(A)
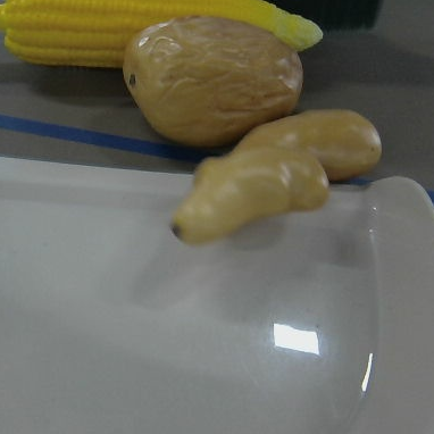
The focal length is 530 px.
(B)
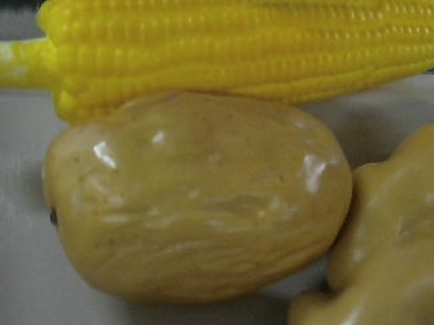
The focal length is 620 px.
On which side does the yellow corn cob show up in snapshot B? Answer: right
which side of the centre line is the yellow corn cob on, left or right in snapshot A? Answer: left
